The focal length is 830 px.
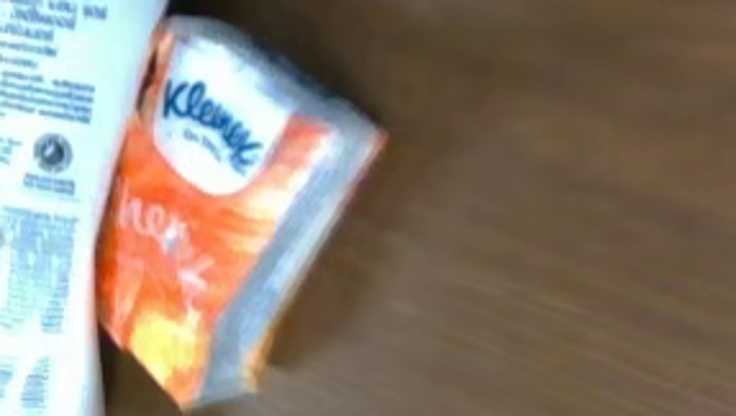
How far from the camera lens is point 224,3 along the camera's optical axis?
0.196m

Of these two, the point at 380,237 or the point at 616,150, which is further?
the point at 380,237

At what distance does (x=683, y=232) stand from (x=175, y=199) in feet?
0.333

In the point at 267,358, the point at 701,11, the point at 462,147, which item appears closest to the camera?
the point at 701,11

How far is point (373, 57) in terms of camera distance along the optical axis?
182mm

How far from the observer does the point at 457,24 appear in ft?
0.570

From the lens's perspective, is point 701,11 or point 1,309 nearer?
point 701,11

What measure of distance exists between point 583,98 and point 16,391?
14.0cm

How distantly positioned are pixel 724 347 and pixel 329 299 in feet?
0.271

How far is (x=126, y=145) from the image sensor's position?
0.603 ft

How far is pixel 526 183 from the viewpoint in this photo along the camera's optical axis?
17.3cm

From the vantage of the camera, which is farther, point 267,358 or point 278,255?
point 267,358

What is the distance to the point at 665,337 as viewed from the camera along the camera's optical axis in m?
0.167

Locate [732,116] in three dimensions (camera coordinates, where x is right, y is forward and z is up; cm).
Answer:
(6.4, 15.6, 1.6)

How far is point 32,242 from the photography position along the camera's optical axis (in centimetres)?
17.5

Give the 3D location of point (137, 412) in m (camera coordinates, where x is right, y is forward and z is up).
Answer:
(-0.066, 0.229, -0.058)

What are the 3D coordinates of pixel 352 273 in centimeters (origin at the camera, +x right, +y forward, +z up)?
(-0.4, 19.3, -1.5)

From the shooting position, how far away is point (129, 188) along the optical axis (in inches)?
7.26

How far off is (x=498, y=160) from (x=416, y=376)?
0.052m

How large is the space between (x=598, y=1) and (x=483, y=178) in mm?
40

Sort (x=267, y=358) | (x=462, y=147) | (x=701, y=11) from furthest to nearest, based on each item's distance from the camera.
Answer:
1. (x=267, y=358)
2. (x=462, y=147)
3. (x=701, y=11)

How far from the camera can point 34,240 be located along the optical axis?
0.575 ft

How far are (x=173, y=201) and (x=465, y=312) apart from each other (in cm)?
6.8
